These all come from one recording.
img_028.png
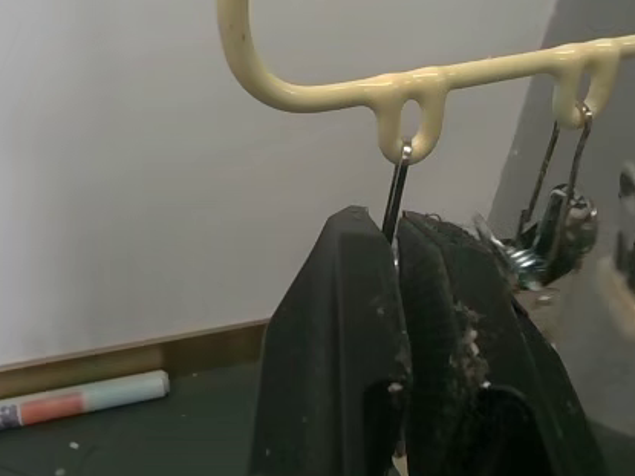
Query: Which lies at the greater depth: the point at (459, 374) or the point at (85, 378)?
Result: The point at (85, 378).
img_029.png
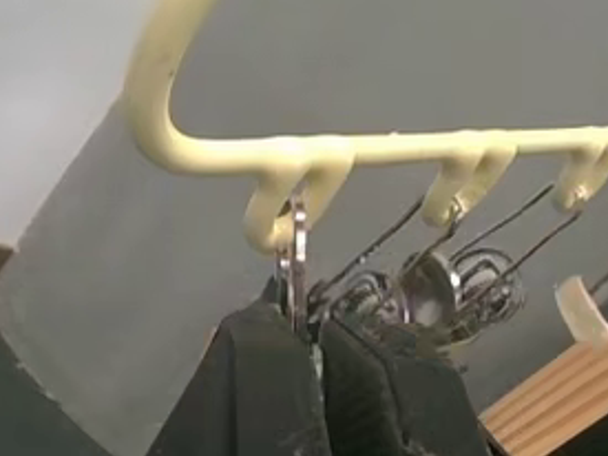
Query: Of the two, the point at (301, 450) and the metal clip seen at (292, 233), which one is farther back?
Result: The metal clip seen at (292, 233).
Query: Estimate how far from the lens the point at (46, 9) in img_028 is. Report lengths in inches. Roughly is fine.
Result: ~22 inches.
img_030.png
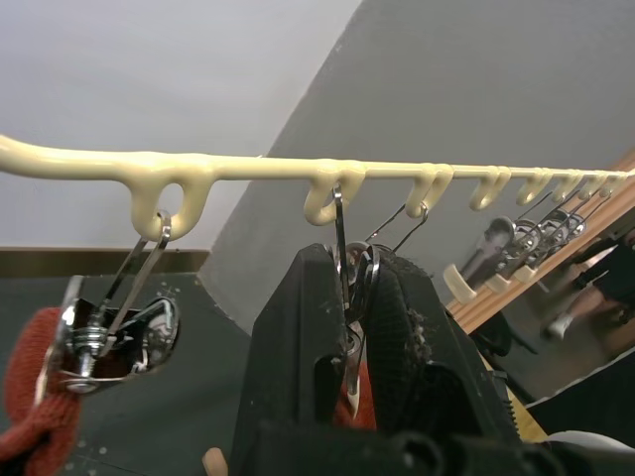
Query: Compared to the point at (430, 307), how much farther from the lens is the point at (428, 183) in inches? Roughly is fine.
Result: ~3 inches.
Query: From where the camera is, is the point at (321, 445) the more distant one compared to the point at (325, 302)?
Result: Nope.
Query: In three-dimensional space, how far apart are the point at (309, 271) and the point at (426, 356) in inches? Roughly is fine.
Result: ~1 inch.
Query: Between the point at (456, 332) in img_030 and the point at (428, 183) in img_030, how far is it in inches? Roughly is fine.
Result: ~3 inches.
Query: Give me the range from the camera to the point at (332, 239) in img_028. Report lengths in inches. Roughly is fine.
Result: ~3 inches.
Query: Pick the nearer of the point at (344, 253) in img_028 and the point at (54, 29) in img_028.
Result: The point at (344, 253) in img_028.
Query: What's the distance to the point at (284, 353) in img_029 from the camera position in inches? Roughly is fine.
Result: ~3 inches.
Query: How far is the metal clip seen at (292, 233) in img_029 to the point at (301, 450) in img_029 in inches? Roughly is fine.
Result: ~2 inches.
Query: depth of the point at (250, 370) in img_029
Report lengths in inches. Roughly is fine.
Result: ~3 inches.
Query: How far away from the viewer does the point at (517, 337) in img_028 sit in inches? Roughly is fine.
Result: ~3 inches.
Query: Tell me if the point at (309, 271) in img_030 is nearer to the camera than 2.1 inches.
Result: Nope.
